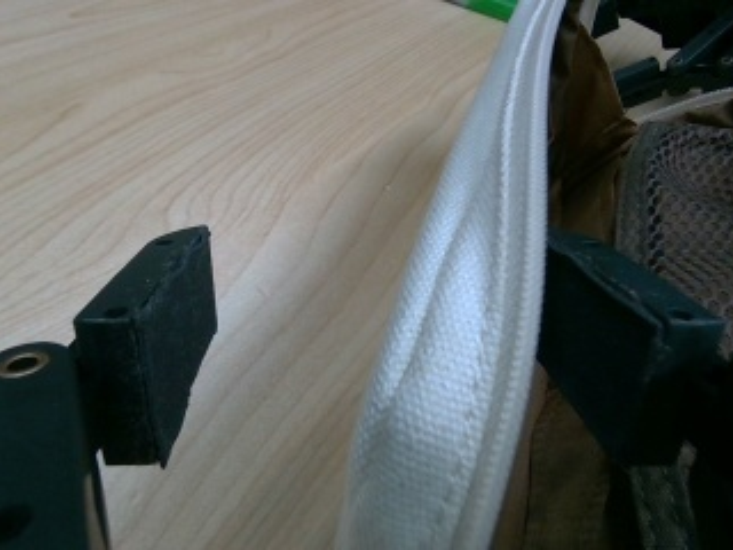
<question>Estimate the real-world distance between the point at (278, 507) and the point at (450, 85).</question>
<answer>Roughly 0.254 m.</answer>
<question>What's the z-distance of the point at (255, 166) from the camera?</question>
<answer>Roughly 0.214 m.</answer>
<question>Which has the lower depth value, the point at (450, 85) or the point at (289, 312)?</question>
<answer>The point at (289, 312).</answer>
<question>depth of the point at (166, 63)</question>
<answer>Roughly 0.241 m.</answer>
<question>is the camera less than 0.1 m away from the point at (379, 140)
True or false?</question>
<answer>False.</answer>
<question>I'd like to know the distance between the point at (255, 166) and the point at (289, 312).</question>
<answer>Roughly 0.076 m.</answer>
